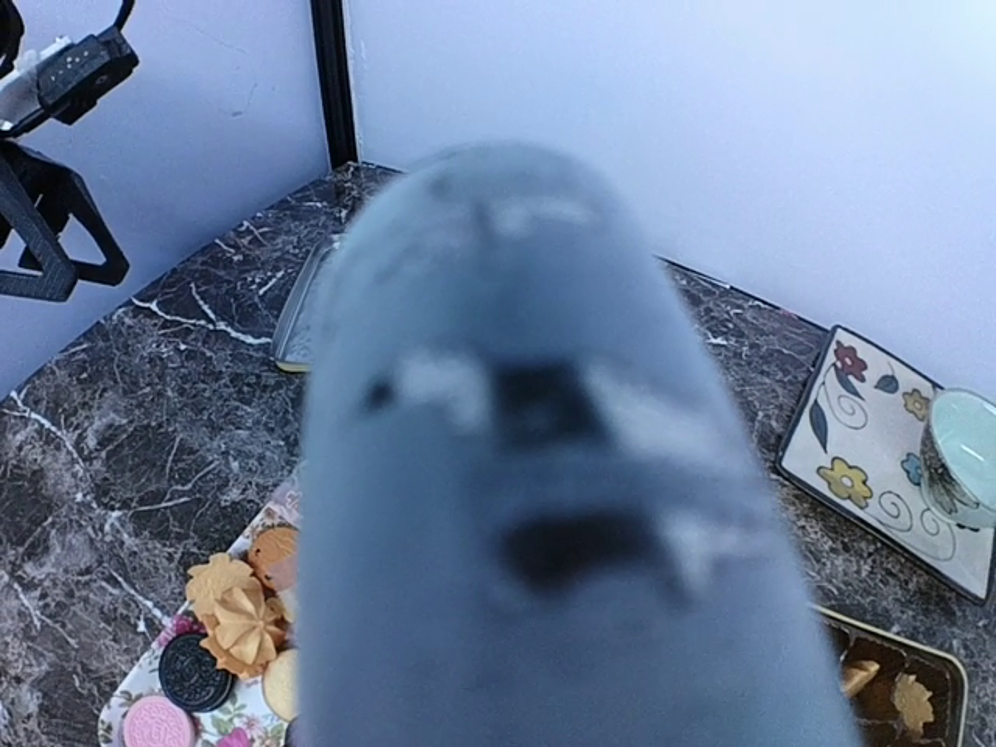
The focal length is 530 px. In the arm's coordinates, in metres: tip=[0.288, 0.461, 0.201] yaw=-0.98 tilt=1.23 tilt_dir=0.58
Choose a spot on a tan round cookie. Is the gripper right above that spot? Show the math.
Tan round cookie: at (277, 696)
Where the gripper would land: (474, 740)
Gap right in the image ≈ -0.102 m
Gap up in the image ≈ 0.013 m
Image right, in the arm's axes = (cos(yaw), sin(yaw)) = (cos(-0.98), sin(-0.98)) = (0.557, -0.830)
Image up, in the arm's axes = (-sin(yaw), cos(yaw)) = (0.830, 0.557)
Move = gap right · image right + gap up · image up = -0.102 · (0.557, -0.830) + 0.013 · (0.830, 0.557) = (-0.046, 0.092) m
Goal = tip + move = (0.288, 0.461) + (-0.046, 0.092) = (0.242, 0.553) m
Length of the move = √((-0.046)² + 0.092²) = 0.103 m
Lined up (within 0.02 m)? 0.103 ≥ 0.02, so no
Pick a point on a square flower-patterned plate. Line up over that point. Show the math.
Square flower-patterned plate: at (852, 442)
Where the gripper would land: (474, 740)
Gap right in the image ≈ 0.293 m
Gap up in the image ≈ 0.179 m
Image right, in the arm's axes = (cos(yaw), sin(yaw)) = (cos(-0.98), sin(-0.98)) = (0.557, -0.830)
Image up, in the arm's axes = (-sin(yaw), cos(yaw)) = (0.830, 0.557)
Move = gap right · image right + gap up · image up = 0.293 · (0.557, -0.830) + 0.179 · (0.830, 0.557) = (0.312, -0.143) m
Goal = tip + move = (0.288, 0.461) + (0.312, -0.143) = (0.600, 0.318) m
Length of the move = √(0.312² + (-0.143)²) = 0.343 m
Lined up before the move (within 0.02 m)? 0.343 ≥ 0.02, so no
